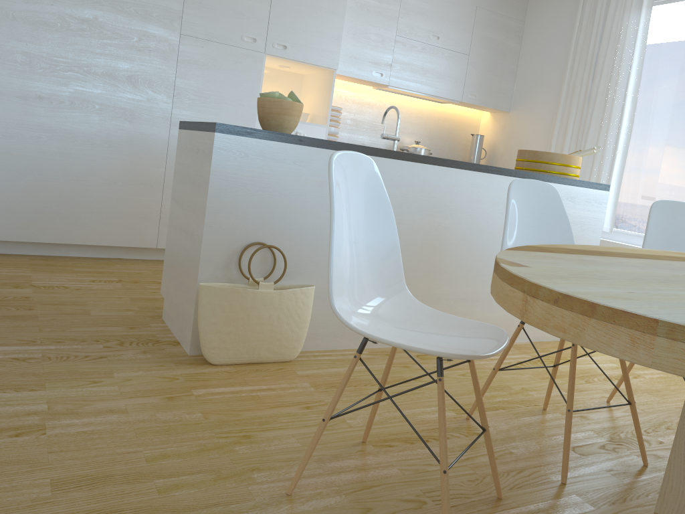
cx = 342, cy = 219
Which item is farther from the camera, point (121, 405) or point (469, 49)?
point (469, 49)

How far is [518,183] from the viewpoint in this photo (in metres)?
2.20

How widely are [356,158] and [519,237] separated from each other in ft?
2.74

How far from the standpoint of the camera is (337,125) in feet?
16.3

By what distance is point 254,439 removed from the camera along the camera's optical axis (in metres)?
1.80

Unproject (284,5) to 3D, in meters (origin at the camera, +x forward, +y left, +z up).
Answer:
(4.24, 0.41, 1.54)

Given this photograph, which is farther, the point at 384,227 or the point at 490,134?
the point at 490,134

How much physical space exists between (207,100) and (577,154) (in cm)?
243

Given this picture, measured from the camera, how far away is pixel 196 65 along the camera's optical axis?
4.01 meters

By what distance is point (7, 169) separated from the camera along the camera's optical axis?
357cm

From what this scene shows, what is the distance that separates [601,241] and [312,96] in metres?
2.57

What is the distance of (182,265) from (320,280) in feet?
2.02

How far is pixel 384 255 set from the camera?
175 cm

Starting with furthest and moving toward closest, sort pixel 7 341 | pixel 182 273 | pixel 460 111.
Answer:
pixel 460 111 > pixel 182 273 > pixel 7 341

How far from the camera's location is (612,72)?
15.2 ft

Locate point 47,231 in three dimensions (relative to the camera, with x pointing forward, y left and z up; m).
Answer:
(3.73, 1.86, -0.08)

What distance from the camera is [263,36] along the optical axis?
4.21 meters

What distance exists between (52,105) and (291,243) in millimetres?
2058

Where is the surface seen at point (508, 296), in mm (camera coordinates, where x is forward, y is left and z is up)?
(991, -278, -128)

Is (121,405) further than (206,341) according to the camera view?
No

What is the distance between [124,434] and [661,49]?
14.9ft

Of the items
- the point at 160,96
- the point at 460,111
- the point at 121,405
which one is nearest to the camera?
the point at 121,405

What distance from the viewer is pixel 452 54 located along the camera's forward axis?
5.26 meters
